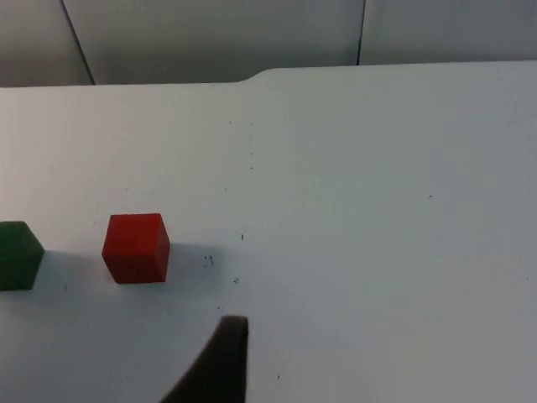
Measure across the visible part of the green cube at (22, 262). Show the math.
Physical span ≈ 6.8 cm
Endpoints: (22, 222), (22, 290)
Span in the image = 290 − 222 = 68 px
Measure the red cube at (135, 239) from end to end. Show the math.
Physical span ≈ 6.9 cm
Endpoints: (135, 214), (135, 283)
Span in the image = 283 − 214 = 69 px
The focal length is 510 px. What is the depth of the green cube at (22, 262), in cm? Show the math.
Depth = focal length × physical span / span in the image = 510 × 6.8 / 68 = 51.0 cm
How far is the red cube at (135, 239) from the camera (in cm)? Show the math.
Depth = focal length × physical span / span in the image = 510 × 6.9 / 69 = 51.0 cm
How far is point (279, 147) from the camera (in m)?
0.628
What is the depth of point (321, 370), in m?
0.448
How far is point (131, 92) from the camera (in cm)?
71.2
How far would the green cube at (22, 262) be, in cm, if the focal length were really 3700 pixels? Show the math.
Depth = focal length × physical span / span in the image = 3700 × 6.8 / 68 = 370.0 cm
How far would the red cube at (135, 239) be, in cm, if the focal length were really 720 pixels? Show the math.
Depth = focal length × physical span / span in the image = 720 × 6.9 / 69 = 72.0 cm
